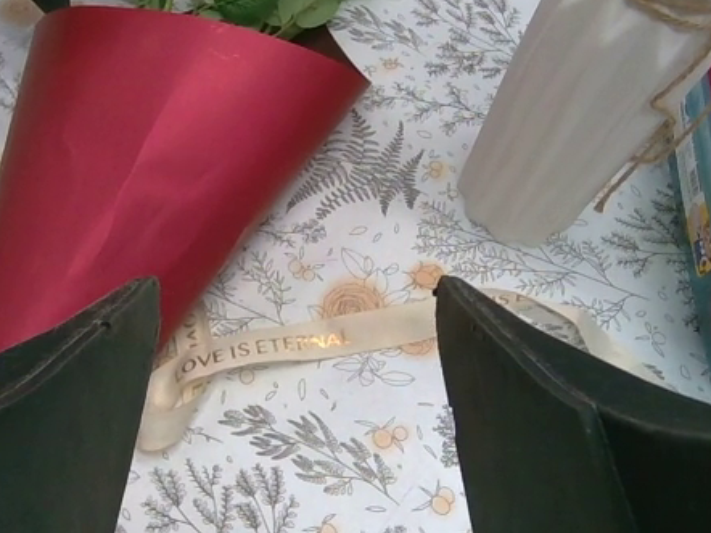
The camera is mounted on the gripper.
**Which side, right or left, should the arm veer to avoid clipping the red paper @ (163, 128)?**
right

**As a diptych made by cutting this image in two, which panel shows the cream ribbon @ (198, 355), right or left?**
left

